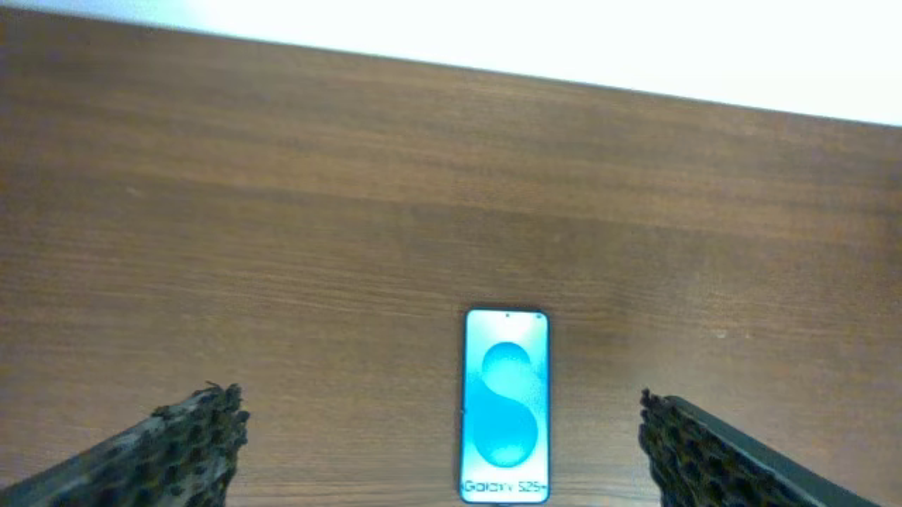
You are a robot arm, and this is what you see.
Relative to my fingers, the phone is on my right.
